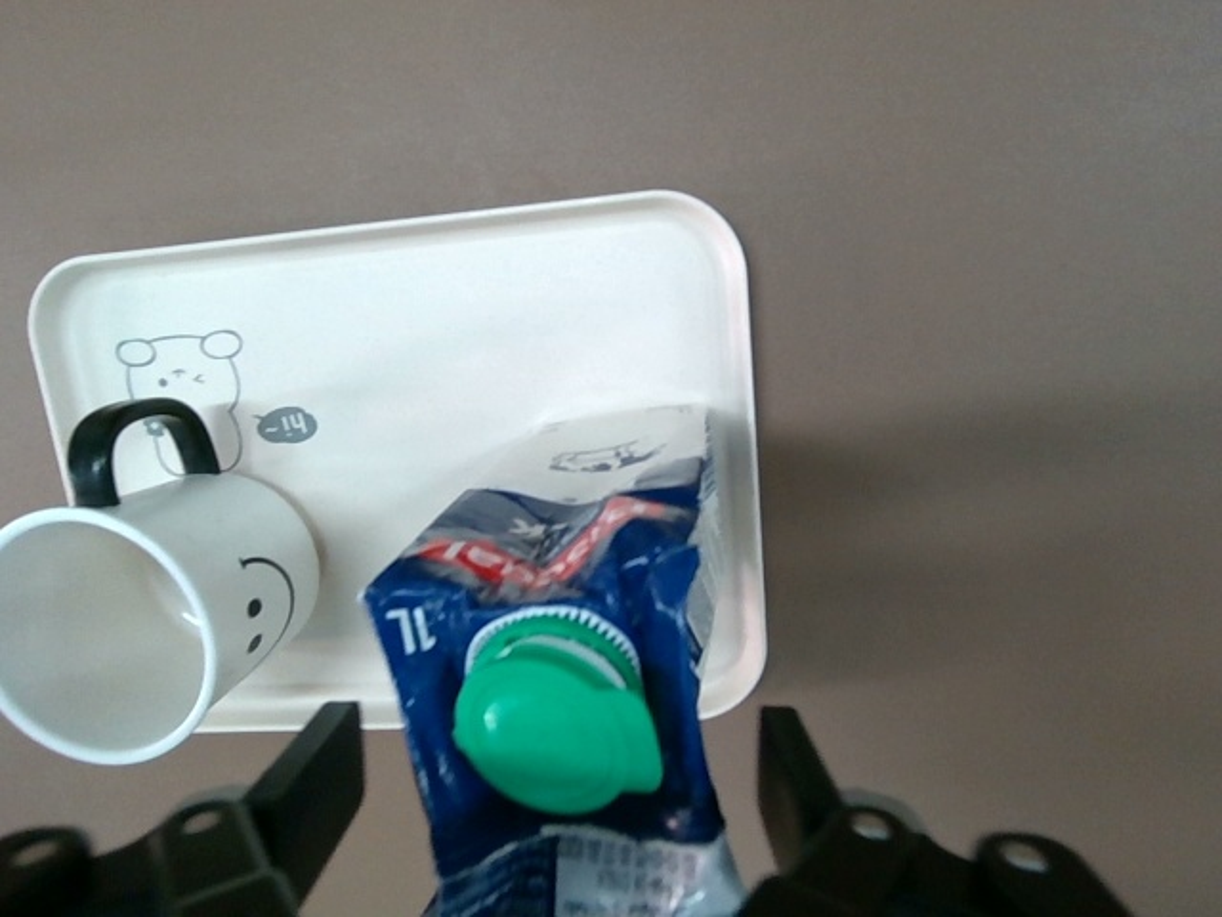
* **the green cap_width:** 32mm
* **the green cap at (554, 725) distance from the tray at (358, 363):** 240mm
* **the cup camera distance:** 324mm
